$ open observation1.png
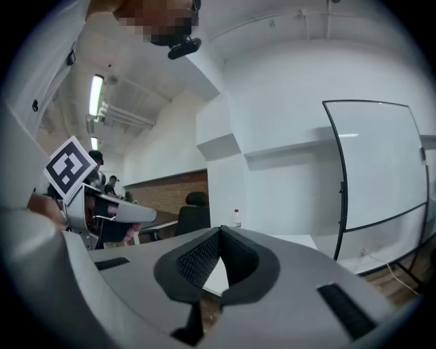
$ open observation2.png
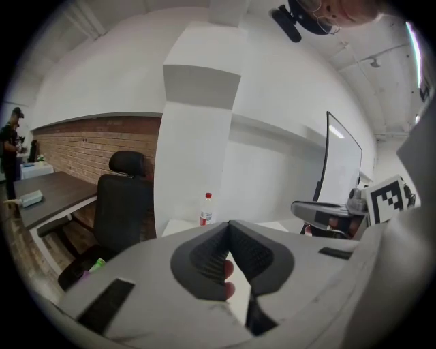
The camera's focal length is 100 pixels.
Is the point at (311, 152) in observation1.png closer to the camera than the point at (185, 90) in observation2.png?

Nope

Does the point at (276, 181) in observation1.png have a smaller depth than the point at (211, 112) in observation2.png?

Nope

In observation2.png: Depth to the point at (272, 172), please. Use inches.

33.2

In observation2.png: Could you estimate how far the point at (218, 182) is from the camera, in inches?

23.2

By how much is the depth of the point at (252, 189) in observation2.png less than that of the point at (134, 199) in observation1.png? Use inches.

76.0

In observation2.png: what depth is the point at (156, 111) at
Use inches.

21.0

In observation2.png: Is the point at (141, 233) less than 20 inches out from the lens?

Nope

